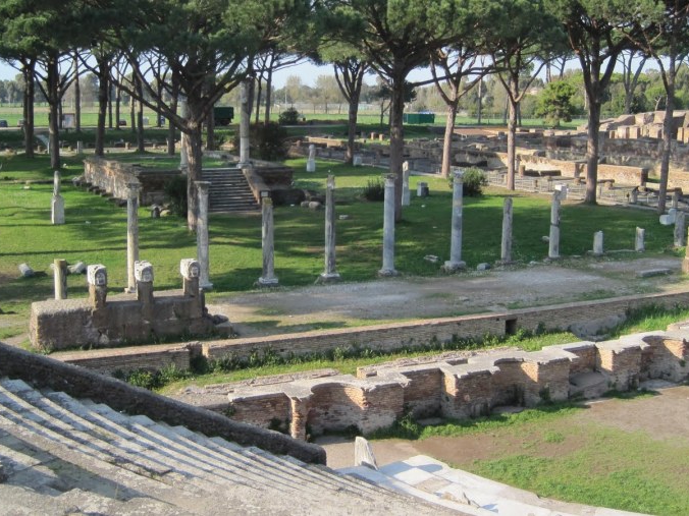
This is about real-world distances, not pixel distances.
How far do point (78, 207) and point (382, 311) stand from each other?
1583 cm

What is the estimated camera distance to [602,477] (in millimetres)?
10951

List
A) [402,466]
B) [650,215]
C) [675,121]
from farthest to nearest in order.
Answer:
1. [675,121]
2. [650,215]
3. [402,466]

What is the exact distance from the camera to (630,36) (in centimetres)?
2955

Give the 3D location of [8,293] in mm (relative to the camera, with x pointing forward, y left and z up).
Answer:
(17877, 6593, -700)

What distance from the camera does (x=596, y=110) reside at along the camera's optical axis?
101 feet

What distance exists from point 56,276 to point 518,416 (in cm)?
830

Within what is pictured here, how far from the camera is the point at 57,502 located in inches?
227

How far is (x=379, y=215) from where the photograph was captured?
2790 cm

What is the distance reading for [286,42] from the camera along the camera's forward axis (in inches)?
956

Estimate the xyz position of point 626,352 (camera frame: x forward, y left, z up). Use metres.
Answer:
(14.48, -4.43, -1.49)

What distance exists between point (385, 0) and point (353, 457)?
16211 millimetres

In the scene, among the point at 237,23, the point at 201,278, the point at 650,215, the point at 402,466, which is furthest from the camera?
the point at 650,215

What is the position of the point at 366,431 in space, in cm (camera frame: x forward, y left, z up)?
(1253, -30, -237)

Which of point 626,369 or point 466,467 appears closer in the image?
point 466,467

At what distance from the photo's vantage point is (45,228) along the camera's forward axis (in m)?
25.2

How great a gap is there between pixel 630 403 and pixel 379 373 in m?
3.87

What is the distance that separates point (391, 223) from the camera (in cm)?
2011

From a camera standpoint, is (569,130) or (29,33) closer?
(29,33)

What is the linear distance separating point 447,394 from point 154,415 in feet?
16.1

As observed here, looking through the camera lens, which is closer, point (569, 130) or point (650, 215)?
point (650, 215)

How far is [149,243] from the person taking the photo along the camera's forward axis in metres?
23.2

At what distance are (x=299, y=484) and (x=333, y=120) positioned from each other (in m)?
67.8
